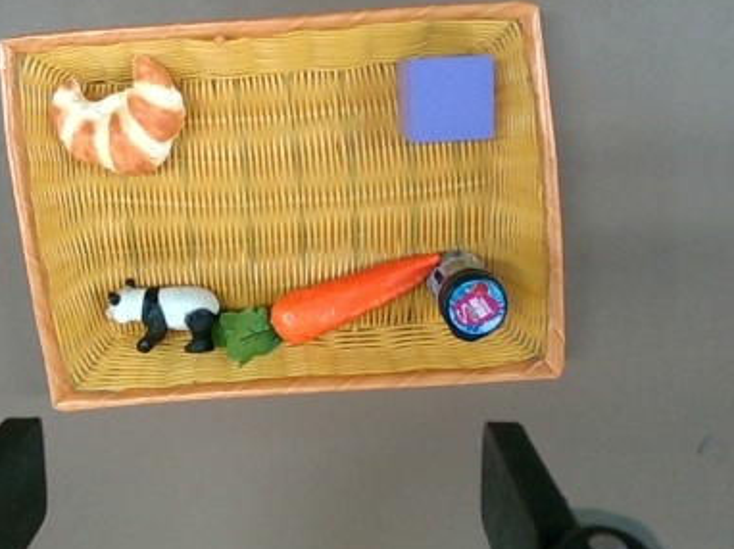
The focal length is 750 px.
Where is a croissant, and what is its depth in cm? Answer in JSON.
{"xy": [125, 129], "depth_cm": 55.6}
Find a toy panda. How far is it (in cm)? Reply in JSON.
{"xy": [164, 310], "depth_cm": 59.2}
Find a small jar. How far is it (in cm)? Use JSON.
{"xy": [471, 300], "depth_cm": 53.3}
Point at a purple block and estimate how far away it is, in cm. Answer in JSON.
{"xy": [446, 95], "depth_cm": 53.7}
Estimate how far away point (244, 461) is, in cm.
64.3
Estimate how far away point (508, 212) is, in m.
0.591
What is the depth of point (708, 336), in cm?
63.1
